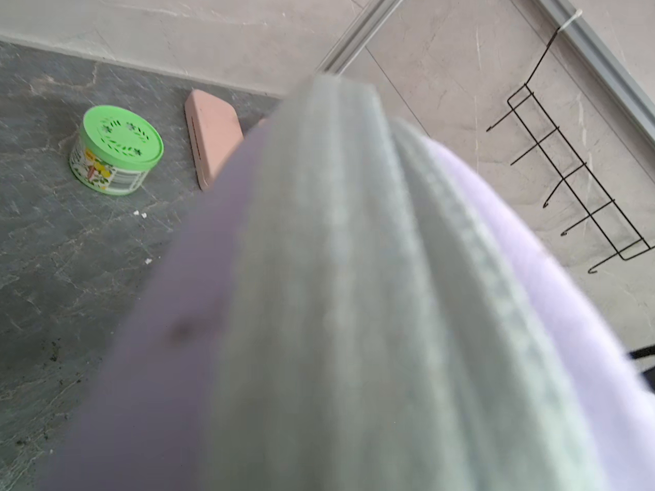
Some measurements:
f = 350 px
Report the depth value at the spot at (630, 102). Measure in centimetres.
50.0 centimetres, roughly.
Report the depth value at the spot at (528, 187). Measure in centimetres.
62.7 centimetres, roughly.
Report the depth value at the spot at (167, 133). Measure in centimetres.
46.6 centimetres, roughly.
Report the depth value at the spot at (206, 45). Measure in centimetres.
55.3 centimetres, roughly.
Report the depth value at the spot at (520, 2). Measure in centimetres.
57.3 centimetres, roughly.
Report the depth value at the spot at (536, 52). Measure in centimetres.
57.7 centimetres, roughly.
